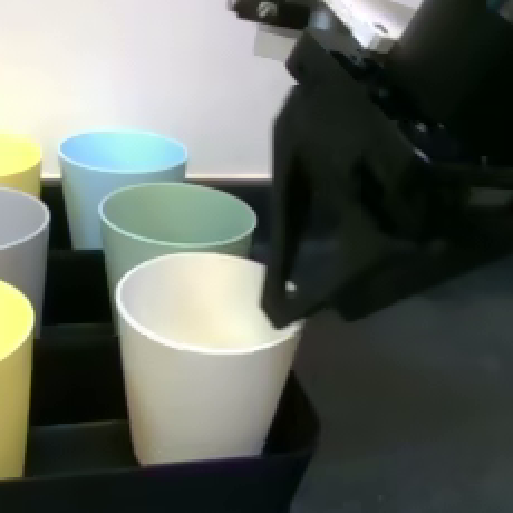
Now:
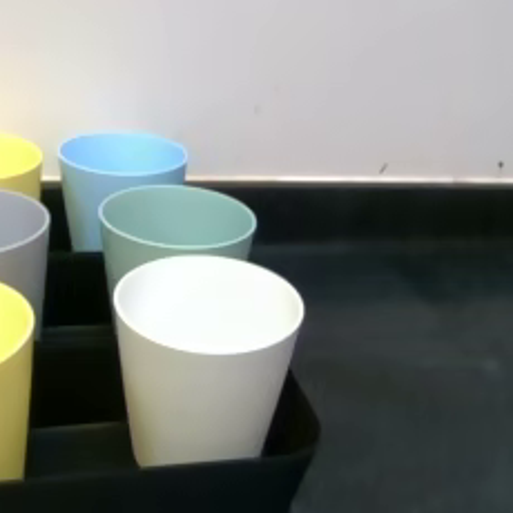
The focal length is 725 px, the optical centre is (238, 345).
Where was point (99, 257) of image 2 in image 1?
[99, 255]
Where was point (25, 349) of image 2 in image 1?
[25, 347]
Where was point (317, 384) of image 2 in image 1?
[319, 383]
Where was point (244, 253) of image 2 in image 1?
[245, 250]
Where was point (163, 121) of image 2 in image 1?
[164, 119]
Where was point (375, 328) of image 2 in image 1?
[376, 327]
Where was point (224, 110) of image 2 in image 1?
[224, 108]
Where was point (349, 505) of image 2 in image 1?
[349, 503]
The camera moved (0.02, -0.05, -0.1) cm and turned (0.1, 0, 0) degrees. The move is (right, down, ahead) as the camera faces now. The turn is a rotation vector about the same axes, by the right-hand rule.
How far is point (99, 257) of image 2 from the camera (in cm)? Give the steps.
In image 1: (99, 255)
Lens distortion: small
Corrected for the turn = (99, 255) rotated by (-0.1, 0, 0) degrees = (99, 256)
Disparity in y = 256 − 257 = -1 px, too small to triangulate
Depth ≈ 39.4 cm
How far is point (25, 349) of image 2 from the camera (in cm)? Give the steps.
In image 1: (25, 347)
Lens distortion: small
Corrected for the turn = (25, 347) rotated by (-0.1, 0, 0) degrees = (25, 348)
Disparity in y = 348 − 349 = -1 px, too small to triangulate
Depth ≈ 25.1 cm
